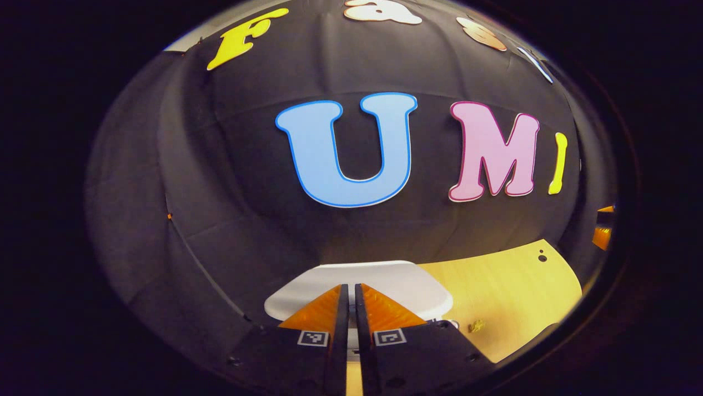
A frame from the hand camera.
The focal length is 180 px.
Please determine whether pixel (311, 162) is closer to the camera than pixel (249, 239).
Answer:
yes
Which is nearer to the camera, would you say: pixel (284, 246) or pixel (419, 187)?
Answer:
pixel (419, 187)
Compute the depth of pixel (492, 172) in camera coordinates. No need to be exact.
Answer:
roughly 15 inches
